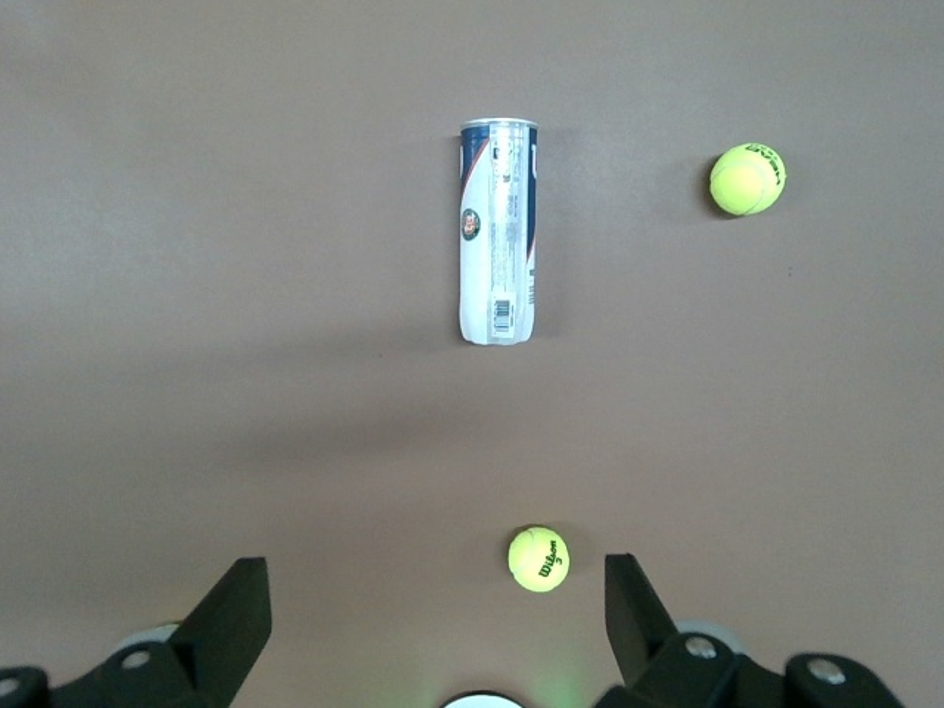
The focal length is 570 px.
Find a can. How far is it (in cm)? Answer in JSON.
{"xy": [499, 146], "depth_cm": 50.7}
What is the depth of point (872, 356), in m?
0.609
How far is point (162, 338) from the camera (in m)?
0.626
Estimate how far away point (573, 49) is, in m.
0.554
